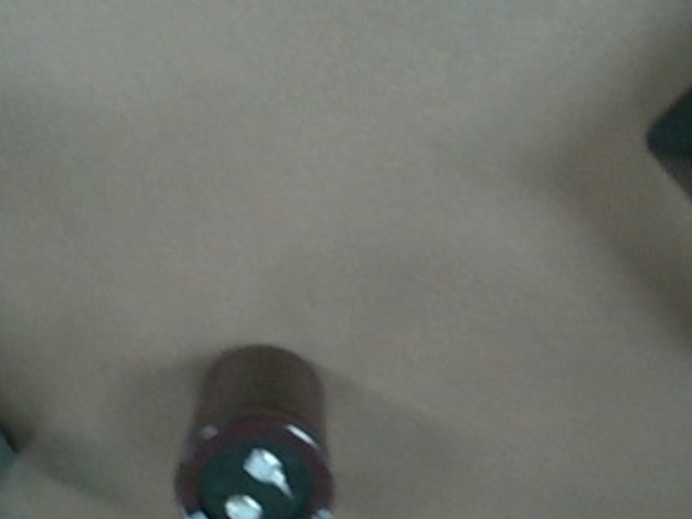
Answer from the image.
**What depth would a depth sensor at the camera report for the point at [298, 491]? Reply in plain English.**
The depth is 6.5 in.

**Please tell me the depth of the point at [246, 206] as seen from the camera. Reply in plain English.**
Roughly 7.9 in.

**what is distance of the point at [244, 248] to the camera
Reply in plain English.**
Around 8.0 in.

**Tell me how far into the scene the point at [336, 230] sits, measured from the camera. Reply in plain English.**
Estimated at 8.0 in.

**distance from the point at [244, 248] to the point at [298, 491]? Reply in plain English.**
I'd say 2.4 in.

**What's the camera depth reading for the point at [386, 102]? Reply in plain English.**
Maybe 7.8 in.

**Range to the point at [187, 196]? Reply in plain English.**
I'd estimate 7.9 in.

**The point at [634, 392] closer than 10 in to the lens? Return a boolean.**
true

